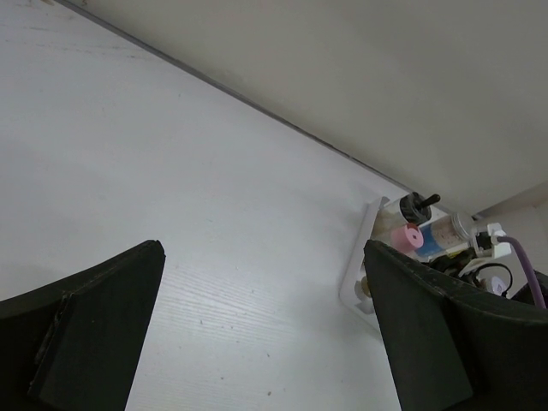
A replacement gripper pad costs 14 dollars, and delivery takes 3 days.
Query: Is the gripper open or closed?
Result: The gripper is open, with a wide gap between its two fingers.
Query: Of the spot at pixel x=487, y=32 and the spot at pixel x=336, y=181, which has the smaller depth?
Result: the spot at pixel x=487, y=32
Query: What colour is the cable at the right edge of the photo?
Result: Purple
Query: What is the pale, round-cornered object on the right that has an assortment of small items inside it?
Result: It is a tray or shallow bin holding assorted items.
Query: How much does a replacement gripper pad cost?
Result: A replacement gripper pad costs 14 dollars.
